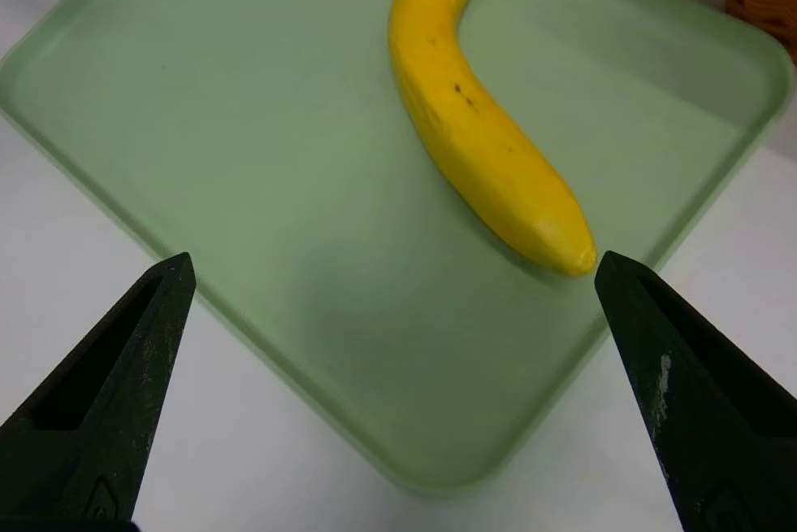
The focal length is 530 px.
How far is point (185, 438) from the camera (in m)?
0.254
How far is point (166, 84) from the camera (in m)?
0.320
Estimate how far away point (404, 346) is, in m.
0.245
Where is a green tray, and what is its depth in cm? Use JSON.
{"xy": [231, 159], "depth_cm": 29.4}
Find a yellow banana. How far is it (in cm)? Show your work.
Pixel: (482, 134)
Edges: (435, 164), (514, 122)
Size in the image = sqrt((514 - 435)^2 + (164 - 122)^2) = 89 px
Actual size: about 3.9 cm
Depth = focal length * actual size / size in the image = 530 * 3.9 / 89 = 23.2 cm
